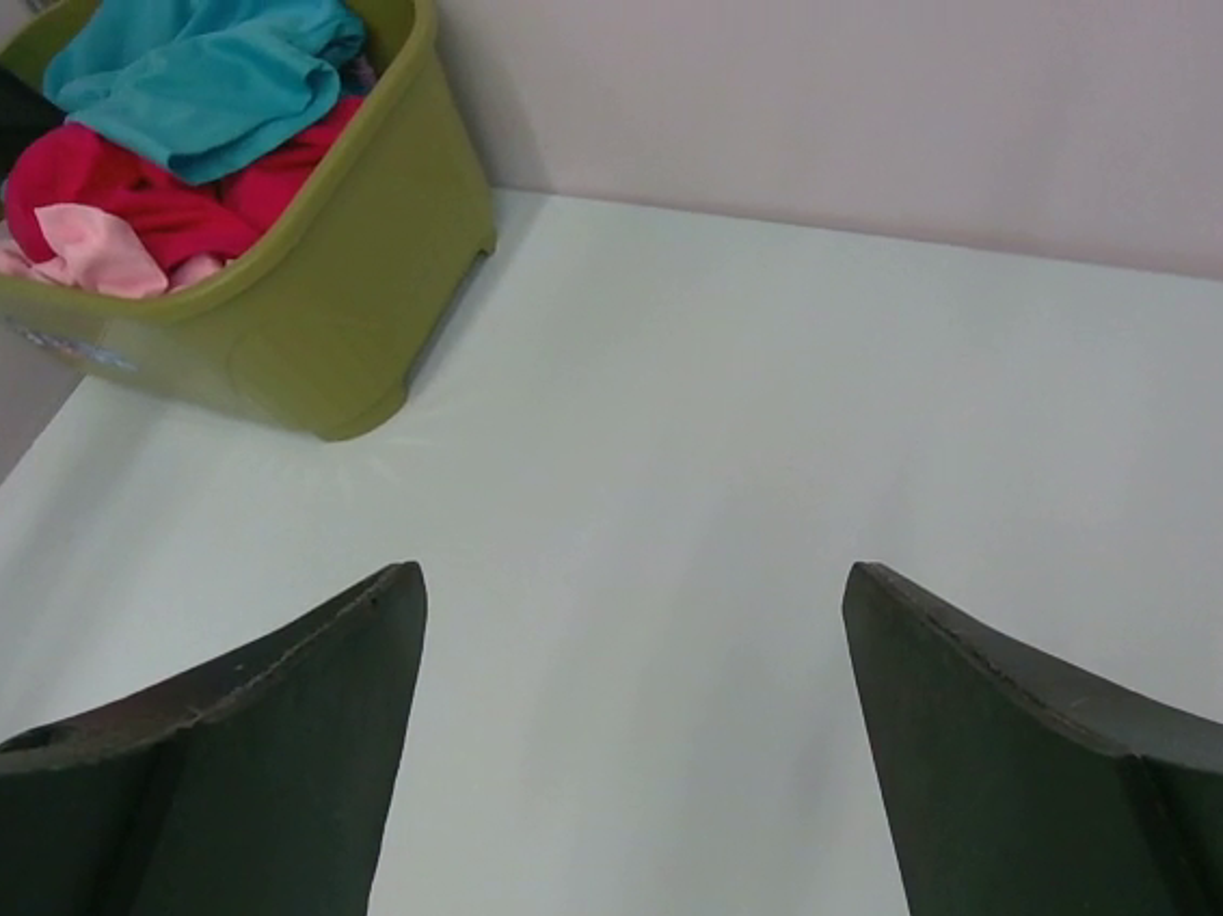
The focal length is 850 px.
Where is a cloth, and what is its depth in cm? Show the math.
Location: (100, 258)
Endpoints: (74, 286), (90, 207)
Size in the image = √((90 − 74)² + (286 − 207)²) = 81 px
Real size ≈ 4.4 cm
Distance = focal length × real size / size in the image = 850 × 4.4 / 81 = 46.2 cm
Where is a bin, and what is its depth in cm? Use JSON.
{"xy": [307, 335], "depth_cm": 48.4}
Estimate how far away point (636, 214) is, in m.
0.601
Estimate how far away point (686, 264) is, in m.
0.566
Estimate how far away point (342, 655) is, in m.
0.116
